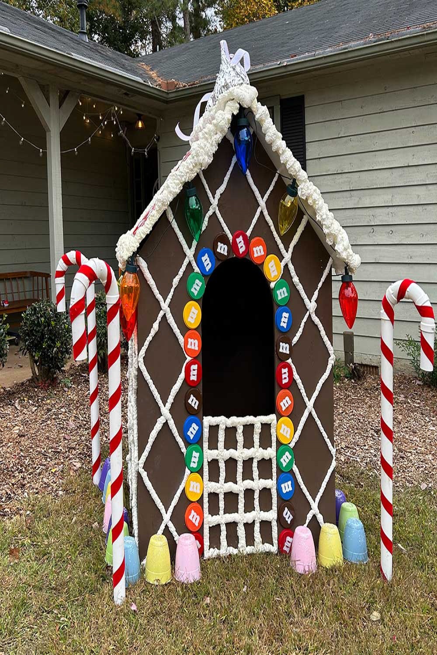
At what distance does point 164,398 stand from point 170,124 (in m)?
6.55

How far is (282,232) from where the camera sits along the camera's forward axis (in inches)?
103

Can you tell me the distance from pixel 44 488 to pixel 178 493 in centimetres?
146

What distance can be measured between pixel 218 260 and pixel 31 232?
6.89m

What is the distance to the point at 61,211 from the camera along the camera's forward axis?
21.8 ft

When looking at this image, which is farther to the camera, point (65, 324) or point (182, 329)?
point (65, 324)

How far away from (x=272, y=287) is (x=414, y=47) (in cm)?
441

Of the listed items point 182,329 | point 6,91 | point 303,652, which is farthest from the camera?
point 6,91

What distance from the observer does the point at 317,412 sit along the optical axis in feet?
9.04

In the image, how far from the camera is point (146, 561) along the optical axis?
2.49 metres

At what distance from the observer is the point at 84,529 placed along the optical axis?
2.98m

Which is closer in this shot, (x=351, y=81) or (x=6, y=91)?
(x=351, y=81)

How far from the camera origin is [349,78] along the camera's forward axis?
20.7 ft

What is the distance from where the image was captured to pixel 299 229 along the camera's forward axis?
2643 millimetres

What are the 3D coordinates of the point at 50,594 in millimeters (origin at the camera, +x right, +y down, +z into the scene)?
(-790, 1259, 2412)

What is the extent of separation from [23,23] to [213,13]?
17630 mm

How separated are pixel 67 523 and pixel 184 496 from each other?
36.4 inches

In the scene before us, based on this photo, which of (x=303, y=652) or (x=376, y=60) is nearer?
(x=303, y=652)

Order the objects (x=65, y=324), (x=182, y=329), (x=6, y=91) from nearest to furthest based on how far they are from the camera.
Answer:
(x=182, y=329) → (x=65, y=324) → (x=6, y=91)

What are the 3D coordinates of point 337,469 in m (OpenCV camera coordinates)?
(0.91, 1.09, 3.91)

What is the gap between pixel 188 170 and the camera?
91.9 inches

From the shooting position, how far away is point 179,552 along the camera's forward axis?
2.49 meters

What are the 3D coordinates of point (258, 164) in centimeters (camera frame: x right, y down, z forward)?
(20, -82, 256)
